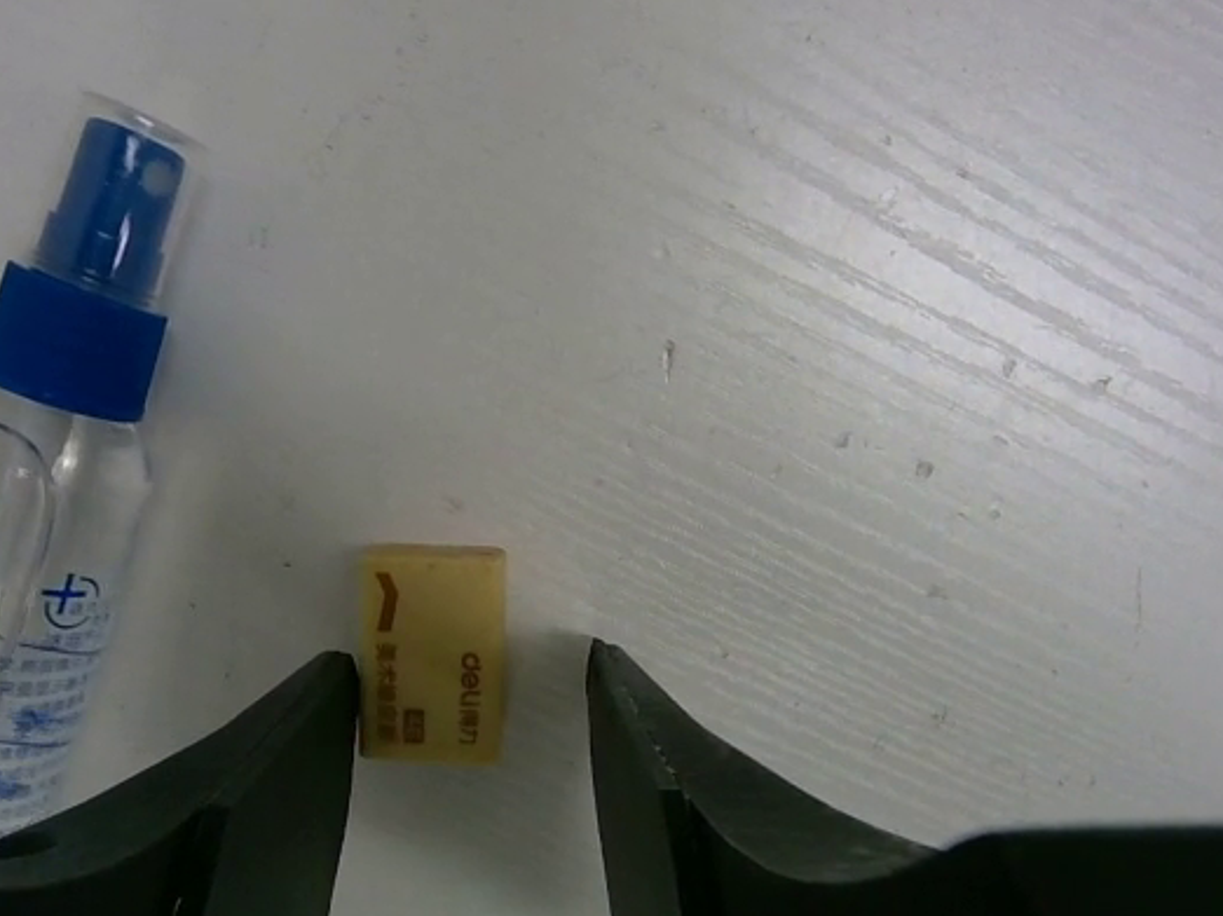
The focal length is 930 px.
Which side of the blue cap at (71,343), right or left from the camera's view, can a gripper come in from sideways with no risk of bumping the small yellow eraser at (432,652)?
left
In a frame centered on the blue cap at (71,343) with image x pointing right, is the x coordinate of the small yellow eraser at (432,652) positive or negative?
positive
